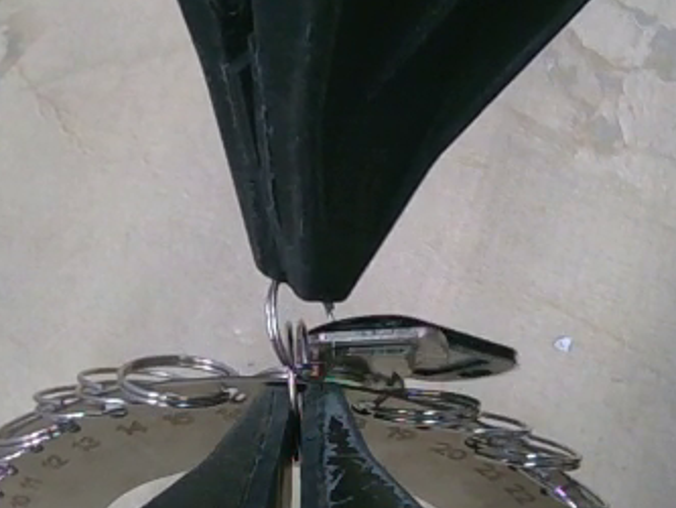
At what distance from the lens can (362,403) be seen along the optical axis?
151mm

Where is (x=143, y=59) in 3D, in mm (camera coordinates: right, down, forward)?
(-80, -79, 357)

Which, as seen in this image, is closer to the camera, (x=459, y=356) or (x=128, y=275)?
(x=459, y=356)

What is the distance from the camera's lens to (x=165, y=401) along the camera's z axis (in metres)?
0.153

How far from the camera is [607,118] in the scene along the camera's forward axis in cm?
31.1

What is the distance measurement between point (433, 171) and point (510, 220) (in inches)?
1.32

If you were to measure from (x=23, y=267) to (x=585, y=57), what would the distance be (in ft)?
0.729

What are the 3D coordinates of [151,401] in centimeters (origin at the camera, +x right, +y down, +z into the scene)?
(-3.3, 2.6, 15.3)

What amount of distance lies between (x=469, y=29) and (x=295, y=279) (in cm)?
4.4

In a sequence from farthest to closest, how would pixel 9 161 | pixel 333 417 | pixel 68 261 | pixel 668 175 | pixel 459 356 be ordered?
pixel 9 161 → pixel 68 261 → pixel 668 175 → pixel 459 356 → pixel 333 417

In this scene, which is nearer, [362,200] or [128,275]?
[362,200]

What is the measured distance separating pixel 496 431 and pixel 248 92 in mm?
83

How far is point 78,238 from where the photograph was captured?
32.4 centimetres

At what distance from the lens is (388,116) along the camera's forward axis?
11.9 cm

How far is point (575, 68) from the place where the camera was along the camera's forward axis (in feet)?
1.059

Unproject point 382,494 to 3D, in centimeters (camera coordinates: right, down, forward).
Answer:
(0.5, 2.6, 9.5)

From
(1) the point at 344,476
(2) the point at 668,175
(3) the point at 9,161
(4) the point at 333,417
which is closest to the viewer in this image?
(1) the point at 344,476

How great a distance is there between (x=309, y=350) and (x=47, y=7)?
0.947ft

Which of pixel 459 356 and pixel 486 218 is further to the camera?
pixel 486 218

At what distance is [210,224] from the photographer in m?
0.317

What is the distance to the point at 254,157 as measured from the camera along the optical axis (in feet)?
0.394

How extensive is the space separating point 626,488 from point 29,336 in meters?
0.205

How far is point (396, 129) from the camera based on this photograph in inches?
4.82
